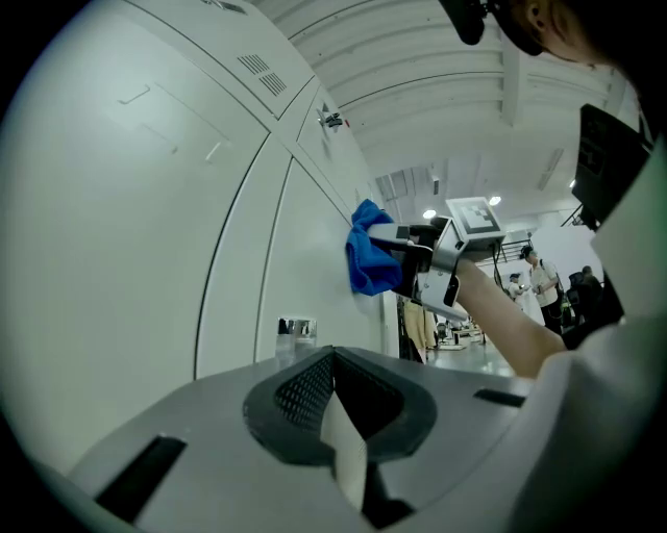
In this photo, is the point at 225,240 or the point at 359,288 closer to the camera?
the point at 225,240

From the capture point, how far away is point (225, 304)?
0.067 m

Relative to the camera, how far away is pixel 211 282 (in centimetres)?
6.2

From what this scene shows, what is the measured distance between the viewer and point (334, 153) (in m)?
0.249

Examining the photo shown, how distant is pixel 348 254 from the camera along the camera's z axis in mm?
218

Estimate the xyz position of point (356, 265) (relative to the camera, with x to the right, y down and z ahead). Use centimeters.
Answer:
(3.2, -0.3, 20.2)

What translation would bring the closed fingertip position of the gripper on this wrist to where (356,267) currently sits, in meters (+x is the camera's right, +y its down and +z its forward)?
(0.024, -0.055, 0.092)

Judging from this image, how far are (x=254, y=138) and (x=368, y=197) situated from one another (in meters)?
0.410

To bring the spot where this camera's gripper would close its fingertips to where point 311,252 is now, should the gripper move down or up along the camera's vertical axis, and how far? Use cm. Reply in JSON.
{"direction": "up", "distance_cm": 6.7}

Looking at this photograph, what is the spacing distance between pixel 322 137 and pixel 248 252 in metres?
0.248

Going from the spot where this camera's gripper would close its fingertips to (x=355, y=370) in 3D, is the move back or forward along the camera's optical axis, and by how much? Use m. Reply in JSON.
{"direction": "back", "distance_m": 0.028}

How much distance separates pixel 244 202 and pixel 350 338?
0.572 ft

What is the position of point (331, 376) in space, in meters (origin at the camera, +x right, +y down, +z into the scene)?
(0.000, 0.077, 0.099)

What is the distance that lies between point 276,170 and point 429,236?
192 millimetres

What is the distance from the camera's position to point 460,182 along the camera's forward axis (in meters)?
3.500

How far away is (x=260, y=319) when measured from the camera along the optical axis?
0.083 meters

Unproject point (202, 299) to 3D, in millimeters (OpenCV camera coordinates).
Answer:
(-57, 14, 57)

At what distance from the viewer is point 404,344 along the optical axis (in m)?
1.079

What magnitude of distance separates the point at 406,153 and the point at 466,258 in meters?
1.701

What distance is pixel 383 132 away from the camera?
123.6 centimetres

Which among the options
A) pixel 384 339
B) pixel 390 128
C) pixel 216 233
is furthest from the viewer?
pixel 390 128

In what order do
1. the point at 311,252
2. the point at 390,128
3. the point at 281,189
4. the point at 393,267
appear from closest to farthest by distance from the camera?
the point at 281,189 < the point at 311,252 < the point at 393,267 < the point at 390,128

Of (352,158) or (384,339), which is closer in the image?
(384,339)

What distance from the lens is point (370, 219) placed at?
223 millimetres

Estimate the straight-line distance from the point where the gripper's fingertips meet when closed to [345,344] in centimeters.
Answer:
6.5

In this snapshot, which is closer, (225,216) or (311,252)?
(225,216)
